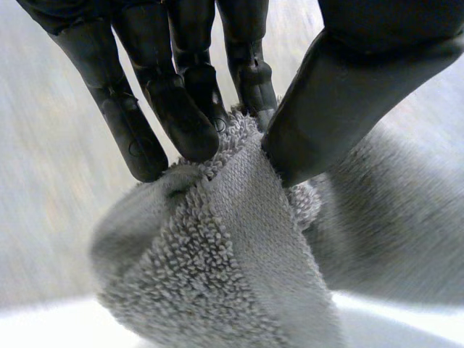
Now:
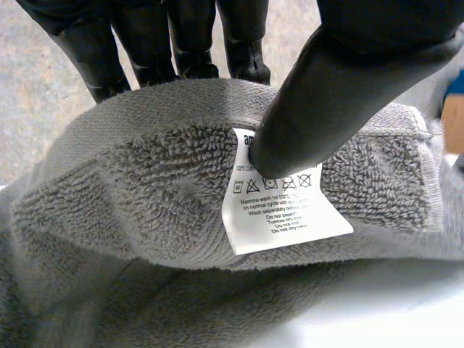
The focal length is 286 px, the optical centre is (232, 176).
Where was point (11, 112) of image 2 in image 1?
[33, 228]
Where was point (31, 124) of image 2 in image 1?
[52, 241]
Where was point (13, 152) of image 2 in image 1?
[25, 274]
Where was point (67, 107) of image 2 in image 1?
[95, 221]
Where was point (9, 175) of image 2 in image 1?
[13, 302]
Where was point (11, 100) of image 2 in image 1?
[36, 215]
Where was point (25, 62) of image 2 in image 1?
[59, 175]
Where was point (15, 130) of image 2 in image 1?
[33, 248]
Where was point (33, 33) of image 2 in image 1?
[73, 147]
